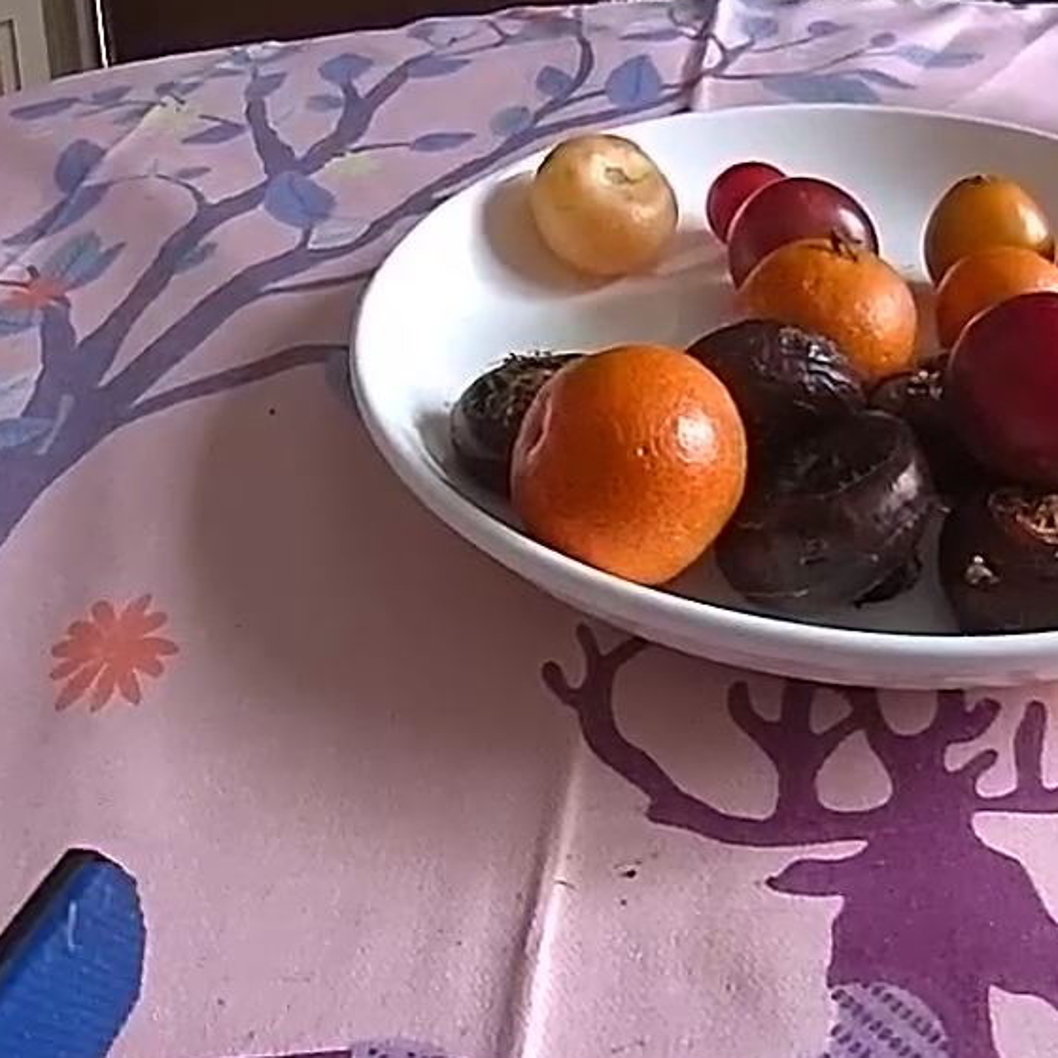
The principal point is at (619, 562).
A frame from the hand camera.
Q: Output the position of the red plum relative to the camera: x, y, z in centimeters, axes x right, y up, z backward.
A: (8.2, 2.9, -20.9)
